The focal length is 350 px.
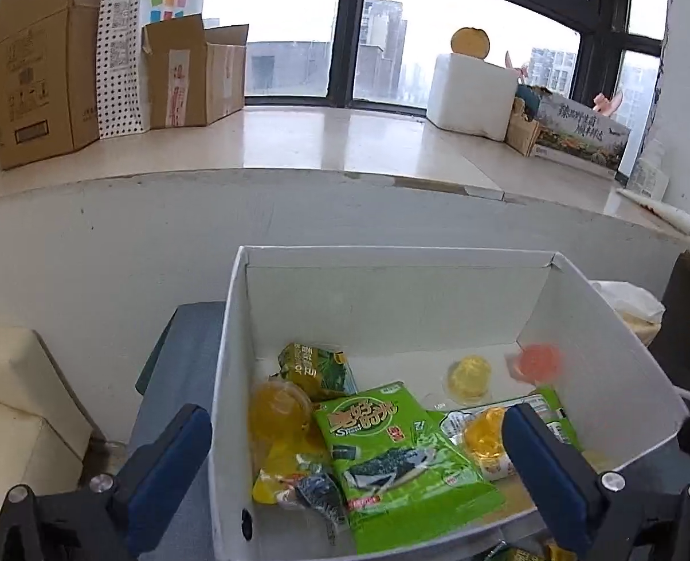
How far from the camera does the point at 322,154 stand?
42.2 centimetres

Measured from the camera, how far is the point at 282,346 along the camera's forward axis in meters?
0.302

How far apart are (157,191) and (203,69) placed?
29.8cm

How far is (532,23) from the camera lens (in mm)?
689

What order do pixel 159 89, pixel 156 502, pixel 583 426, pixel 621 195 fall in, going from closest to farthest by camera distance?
pixel 156 502
pixel 583 426
pixel 159 89
pixel 621 195

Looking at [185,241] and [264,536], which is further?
[185,241]

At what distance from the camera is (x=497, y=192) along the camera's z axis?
15.44 inches

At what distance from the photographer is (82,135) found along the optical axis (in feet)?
1.532

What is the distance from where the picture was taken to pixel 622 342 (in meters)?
0.209

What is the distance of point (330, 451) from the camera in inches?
7.71

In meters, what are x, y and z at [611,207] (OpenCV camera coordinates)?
(0.446, -0.133, 0.461)

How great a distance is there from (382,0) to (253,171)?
0.695m

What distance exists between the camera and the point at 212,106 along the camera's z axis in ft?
1.844

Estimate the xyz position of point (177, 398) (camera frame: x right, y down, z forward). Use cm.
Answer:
(-14.4, 9.8, 26.5)

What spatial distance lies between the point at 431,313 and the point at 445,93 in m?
0.573

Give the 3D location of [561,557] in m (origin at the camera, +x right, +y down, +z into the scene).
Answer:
(0.147, 0.186, 0.149)

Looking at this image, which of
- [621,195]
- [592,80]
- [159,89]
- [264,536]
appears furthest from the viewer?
[592,80]

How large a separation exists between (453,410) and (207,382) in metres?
0.215

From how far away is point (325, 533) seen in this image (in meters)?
0.187

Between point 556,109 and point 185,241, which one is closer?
point 185,241

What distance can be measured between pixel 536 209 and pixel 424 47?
2.067 feet

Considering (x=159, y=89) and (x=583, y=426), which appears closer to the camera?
(x=583, y=426)

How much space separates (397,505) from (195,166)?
1.251 feet
